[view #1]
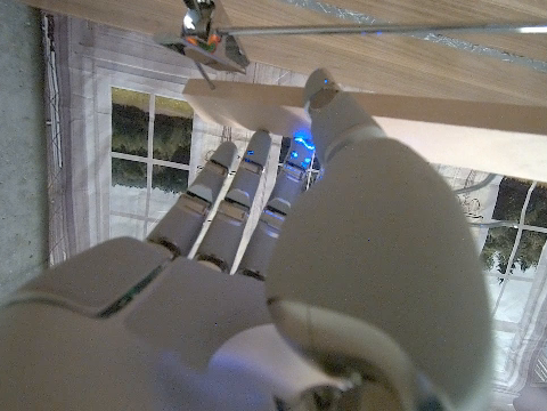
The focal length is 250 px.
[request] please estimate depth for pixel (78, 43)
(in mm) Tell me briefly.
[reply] The depth is 500 mm.
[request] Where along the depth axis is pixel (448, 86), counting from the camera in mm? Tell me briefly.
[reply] Its depth is about 418 mm.
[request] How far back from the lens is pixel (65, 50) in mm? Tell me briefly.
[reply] Looks like 503 mm.
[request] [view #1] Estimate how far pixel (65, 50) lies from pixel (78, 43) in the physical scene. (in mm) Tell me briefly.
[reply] Estimated: 28 mm.
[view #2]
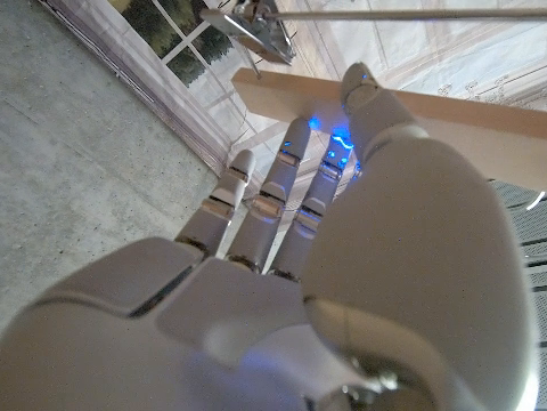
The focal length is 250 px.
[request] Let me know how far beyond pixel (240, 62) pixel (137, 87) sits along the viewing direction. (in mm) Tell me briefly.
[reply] Approximately 99 mm.
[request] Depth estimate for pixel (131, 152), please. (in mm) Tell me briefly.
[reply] Close to 693 mm.
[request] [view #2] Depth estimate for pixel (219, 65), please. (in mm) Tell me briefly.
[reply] The camera is 595 mm from pixel (219, 65).
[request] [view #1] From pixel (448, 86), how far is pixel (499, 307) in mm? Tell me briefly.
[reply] roughly 573 mm
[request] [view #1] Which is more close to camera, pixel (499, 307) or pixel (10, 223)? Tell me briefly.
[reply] It looks like pixel (10, 223) is nearer.
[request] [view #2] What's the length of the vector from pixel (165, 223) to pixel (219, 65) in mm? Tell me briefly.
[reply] It's about 386 mm.
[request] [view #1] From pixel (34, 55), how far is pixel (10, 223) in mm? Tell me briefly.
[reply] ~320 mm
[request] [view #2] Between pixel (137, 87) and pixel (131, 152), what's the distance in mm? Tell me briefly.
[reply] 145 mm
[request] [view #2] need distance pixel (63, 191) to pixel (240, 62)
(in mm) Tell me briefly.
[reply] Close to 427 mm.
